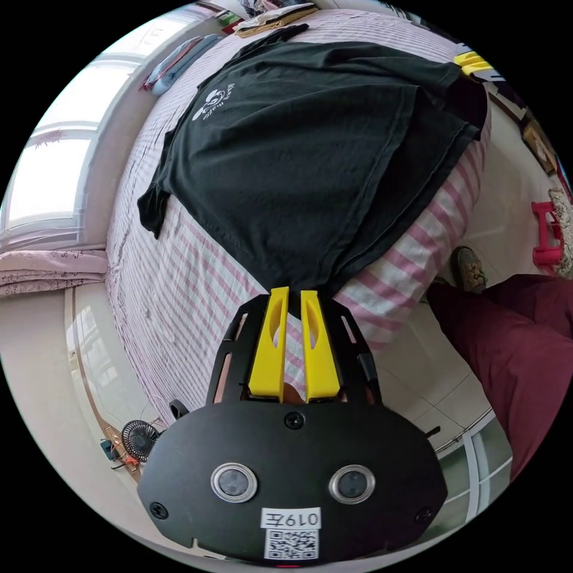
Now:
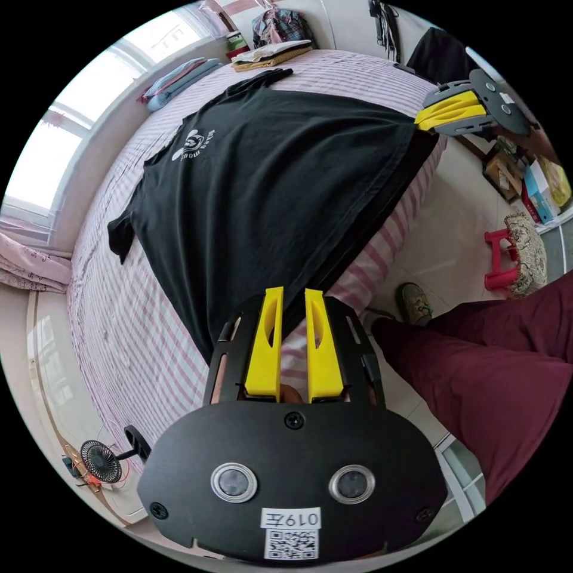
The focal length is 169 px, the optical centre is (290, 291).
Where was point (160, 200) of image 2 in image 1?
[191, 163]
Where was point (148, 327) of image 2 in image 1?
[193, 300]
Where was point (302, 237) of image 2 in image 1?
[382, 179]
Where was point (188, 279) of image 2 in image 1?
[237, 239]
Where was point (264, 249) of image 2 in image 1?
[334, 194]
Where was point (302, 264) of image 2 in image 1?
[385, 212]
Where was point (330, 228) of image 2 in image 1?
[413, 170]
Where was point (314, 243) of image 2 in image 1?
[398, 186]
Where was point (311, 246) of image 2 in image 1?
[394, 190]
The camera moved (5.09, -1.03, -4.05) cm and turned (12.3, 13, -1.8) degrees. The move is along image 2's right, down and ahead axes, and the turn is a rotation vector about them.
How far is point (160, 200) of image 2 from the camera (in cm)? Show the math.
Same point in image 1: (191, 163)
Lens distortion: too large to triangulate
Depth by eye ≈ 34.2 cm
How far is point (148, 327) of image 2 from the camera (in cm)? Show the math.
Same point in image 1: (193, 300)
Lens distortion: too large to triangulate
Depth by eye ≈ 33.5 cm
